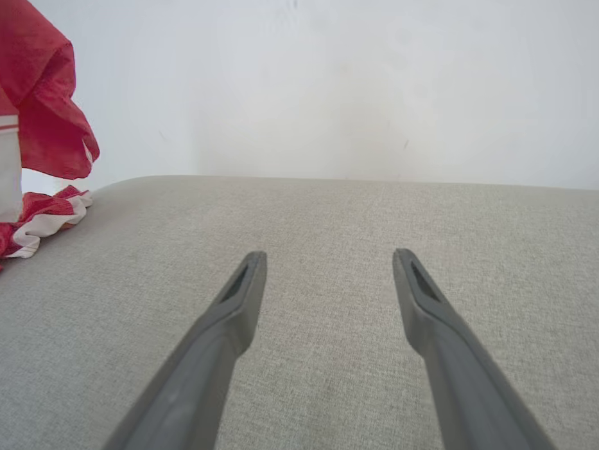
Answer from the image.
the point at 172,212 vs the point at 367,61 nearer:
point at 172,212
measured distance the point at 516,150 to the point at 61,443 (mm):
668
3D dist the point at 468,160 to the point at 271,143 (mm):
406
